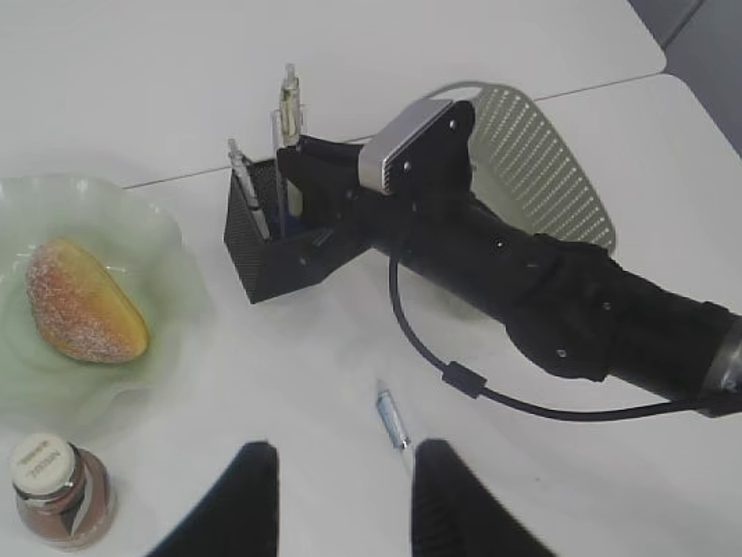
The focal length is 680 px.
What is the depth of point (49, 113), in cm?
67.0
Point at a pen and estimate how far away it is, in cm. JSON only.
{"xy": [236, 156], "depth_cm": 52.9}
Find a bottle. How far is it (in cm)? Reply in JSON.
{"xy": [66, 500], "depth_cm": 39.9}
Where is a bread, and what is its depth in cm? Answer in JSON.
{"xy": [85, 316], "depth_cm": 51.7}
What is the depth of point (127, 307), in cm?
54.2
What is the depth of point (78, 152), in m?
0.657
